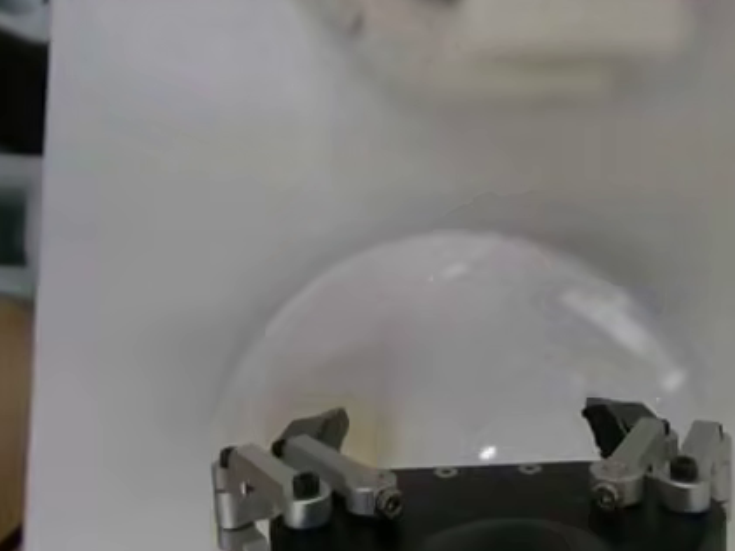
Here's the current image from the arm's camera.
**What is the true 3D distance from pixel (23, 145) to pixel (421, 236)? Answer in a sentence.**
I get 78.4 cm.

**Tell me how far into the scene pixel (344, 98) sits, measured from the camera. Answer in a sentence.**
I'd say 39.2 cm.

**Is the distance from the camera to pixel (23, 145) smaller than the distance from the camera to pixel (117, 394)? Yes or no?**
no

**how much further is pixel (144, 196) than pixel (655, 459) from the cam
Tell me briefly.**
23.7 cm.

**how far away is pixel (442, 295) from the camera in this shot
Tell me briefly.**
Maybe 37.3 cm.

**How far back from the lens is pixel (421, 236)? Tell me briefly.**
Roughly 36.9 cm.

